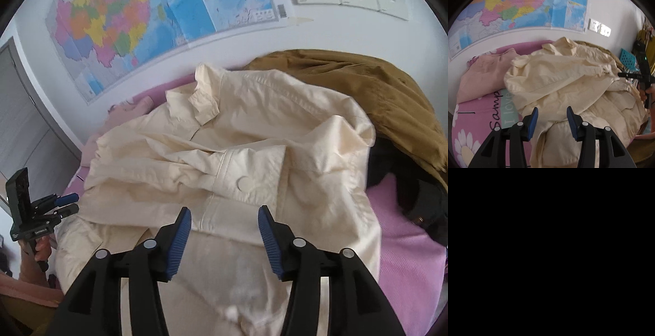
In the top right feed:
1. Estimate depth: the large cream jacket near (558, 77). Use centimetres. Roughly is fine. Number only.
18
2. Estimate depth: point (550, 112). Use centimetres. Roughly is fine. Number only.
14
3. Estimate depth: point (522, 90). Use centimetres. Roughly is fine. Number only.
16
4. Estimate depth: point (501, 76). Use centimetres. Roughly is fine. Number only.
20
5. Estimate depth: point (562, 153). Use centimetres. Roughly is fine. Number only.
8
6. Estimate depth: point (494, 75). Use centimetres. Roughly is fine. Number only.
19
